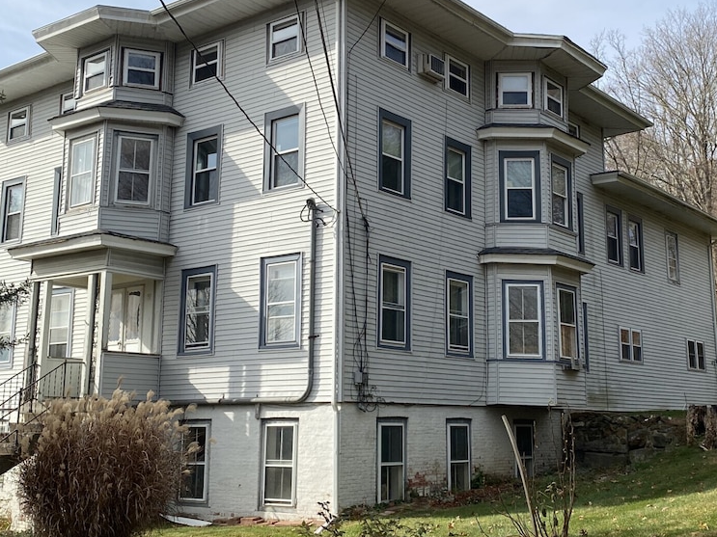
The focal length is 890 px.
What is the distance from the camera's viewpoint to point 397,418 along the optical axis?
53.9ft

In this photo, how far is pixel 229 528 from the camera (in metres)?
15.0

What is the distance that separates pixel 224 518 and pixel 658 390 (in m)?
14.0

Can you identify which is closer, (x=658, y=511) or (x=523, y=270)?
(x=658, y=511)

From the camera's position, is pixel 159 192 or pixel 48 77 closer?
pixel 159 192

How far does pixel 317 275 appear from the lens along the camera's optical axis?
52.5 ft

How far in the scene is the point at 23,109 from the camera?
77.1 feet

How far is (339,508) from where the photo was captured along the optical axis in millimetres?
15040

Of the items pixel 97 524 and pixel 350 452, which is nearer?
pixel 97 524

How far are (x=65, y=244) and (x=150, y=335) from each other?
8.17ft

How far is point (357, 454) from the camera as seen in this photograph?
15501 millimetres

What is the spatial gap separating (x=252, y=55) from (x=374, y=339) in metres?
6.33

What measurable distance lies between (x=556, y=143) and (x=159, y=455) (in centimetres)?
1179

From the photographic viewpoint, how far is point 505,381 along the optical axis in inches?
729

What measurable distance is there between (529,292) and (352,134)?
17.7ft

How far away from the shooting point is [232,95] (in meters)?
17.8

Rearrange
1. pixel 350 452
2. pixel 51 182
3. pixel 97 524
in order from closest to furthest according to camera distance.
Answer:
pixel 97 524 < pixel 350 452 < pixel 51 182

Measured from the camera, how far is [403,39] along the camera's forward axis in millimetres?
17954

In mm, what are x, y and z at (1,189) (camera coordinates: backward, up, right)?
(-23473, 2058, -9215)

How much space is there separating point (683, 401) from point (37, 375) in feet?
59.9

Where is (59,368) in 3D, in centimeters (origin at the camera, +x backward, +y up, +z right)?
(-1758, -193, -576)

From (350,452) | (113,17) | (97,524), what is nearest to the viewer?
(97,524)

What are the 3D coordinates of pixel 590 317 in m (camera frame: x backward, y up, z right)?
(-22.29, -1.25, 5.87)
